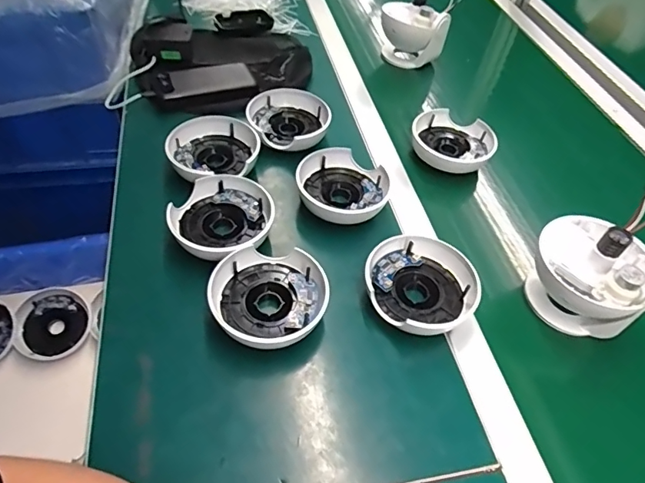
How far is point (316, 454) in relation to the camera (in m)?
0.404

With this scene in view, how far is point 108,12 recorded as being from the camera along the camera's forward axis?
2.399 feet

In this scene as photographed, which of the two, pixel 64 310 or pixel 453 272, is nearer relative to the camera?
pixel 453 272

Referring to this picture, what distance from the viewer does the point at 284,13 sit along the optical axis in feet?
3.114

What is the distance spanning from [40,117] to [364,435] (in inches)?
25.96

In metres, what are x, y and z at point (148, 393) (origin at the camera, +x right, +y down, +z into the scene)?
(-0.159, 0.140, 0.420)

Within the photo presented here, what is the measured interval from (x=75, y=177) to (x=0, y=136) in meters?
0.143

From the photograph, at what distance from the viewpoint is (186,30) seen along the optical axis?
2.493ft

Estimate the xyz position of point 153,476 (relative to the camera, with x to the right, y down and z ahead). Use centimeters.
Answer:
(-14.1, 19.6, 38.2)

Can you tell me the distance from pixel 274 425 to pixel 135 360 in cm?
14.6

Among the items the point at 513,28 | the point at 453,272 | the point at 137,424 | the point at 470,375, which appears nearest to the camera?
the point at 137,424

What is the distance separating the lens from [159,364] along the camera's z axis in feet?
1.434

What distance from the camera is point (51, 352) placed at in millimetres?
726

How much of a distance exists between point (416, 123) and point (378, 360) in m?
0.375

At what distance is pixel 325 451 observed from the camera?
0.407 meters

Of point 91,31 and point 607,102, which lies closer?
point 91,31

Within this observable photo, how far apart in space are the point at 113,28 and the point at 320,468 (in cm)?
72.9

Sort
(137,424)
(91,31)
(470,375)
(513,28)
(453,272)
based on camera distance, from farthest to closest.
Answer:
(513,28), (91,31), (453,272), (470,375), (137,424)

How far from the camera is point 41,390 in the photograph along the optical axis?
71.8 centimetres

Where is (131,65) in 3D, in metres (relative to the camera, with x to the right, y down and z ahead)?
(-0.318, -0.293, 0.762)

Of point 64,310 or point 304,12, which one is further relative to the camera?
point 304,12

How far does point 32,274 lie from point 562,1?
2527 millimetres

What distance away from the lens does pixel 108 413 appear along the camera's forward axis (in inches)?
15.85
